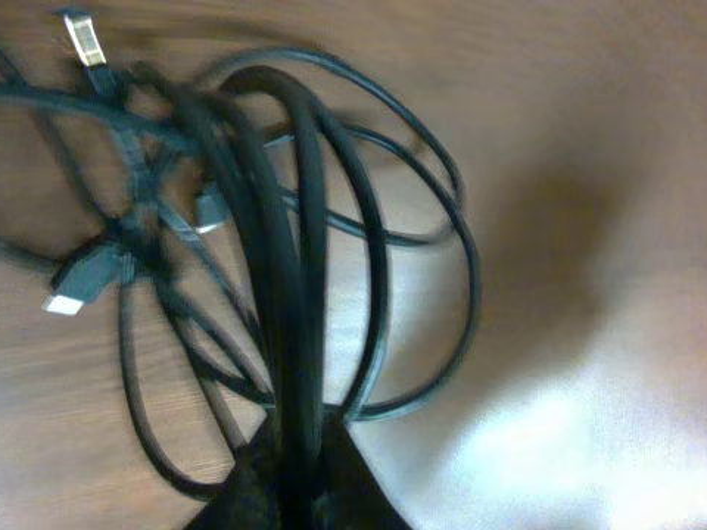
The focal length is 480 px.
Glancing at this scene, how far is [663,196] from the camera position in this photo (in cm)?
38.2

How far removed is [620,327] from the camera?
404 mm

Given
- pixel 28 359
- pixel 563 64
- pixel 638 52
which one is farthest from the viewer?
pixel 638 52

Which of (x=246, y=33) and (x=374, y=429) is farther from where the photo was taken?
(x=374, y=429)

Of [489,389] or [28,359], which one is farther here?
[489,389]

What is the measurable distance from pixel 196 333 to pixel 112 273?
5.5 cm

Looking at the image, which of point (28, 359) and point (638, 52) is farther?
point (638, 52)

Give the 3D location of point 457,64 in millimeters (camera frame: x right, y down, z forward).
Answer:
(59, -115, 279)

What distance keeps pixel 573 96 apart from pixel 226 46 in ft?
0.74

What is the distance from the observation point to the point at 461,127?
0.29 meters

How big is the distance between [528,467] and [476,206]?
234 mm

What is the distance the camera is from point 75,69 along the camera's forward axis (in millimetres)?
200

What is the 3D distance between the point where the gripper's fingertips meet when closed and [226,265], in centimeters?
17.2

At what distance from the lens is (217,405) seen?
0.894ft

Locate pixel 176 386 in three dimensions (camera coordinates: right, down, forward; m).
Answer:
(-0.099, 0.068, 0.259)

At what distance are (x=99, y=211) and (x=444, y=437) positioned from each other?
0.28 metres

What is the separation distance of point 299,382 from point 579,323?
1.170 feet

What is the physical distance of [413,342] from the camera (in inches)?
12.58

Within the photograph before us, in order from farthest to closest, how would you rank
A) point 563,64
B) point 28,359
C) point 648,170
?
1. point 648,170
2. point 563,64
3. point 28,359

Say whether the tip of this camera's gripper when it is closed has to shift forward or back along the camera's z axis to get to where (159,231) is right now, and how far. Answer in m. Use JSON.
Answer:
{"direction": "forward", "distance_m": 0.139}

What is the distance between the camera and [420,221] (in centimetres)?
29.7

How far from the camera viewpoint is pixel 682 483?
0.52 metres

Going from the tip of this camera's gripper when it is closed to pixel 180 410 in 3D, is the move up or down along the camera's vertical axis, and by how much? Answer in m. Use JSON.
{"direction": "down", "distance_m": 0.049}

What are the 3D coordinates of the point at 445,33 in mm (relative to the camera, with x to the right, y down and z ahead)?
(51, -129, 271)

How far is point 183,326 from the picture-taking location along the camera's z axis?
0.25m

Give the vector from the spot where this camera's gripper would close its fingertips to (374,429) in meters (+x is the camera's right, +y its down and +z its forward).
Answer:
(0.023, 0.078, 0.232)

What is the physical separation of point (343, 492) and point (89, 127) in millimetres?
210
